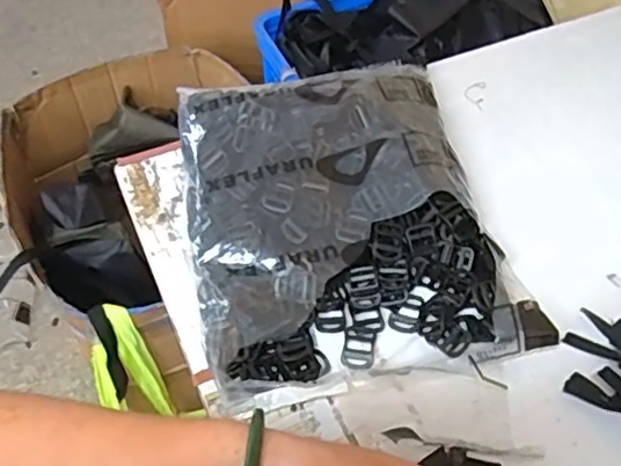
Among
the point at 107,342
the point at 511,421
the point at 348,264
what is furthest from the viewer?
the point at 107,342

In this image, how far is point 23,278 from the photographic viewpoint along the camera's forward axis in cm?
138.8

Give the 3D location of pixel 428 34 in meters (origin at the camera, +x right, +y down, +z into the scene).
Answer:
(0.183, -0.310, 1.052)

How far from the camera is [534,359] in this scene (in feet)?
1.784

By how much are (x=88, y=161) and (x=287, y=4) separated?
1.560 ft

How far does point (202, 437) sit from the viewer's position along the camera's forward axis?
1.155 ft

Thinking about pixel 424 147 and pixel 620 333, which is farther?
pixel 424 147

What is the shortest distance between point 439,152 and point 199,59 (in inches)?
28.11

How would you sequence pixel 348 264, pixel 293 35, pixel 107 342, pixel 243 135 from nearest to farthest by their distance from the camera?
pixel 348 264, pixel 243 135, pixel 107 342, pixel 293 35

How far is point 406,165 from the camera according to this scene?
0.616 meters

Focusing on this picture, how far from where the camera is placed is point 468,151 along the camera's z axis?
2.302 ft

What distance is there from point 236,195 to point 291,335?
14.2 centimetres

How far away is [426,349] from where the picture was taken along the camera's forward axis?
55.4 cm

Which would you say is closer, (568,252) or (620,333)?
(620,333)

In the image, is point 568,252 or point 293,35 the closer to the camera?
point 568,252

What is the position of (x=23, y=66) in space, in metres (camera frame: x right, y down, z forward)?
(-0.783, -0.455, 1.905)

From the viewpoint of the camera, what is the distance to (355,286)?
585mm

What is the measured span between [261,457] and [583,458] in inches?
11.17

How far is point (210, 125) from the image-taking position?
651mm

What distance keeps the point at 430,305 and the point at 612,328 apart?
15.2 centimetres

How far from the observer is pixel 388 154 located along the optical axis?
619mm

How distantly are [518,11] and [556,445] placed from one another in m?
0.831

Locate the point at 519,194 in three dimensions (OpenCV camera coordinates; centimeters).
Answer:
(20.8, -3.9, 66.7)
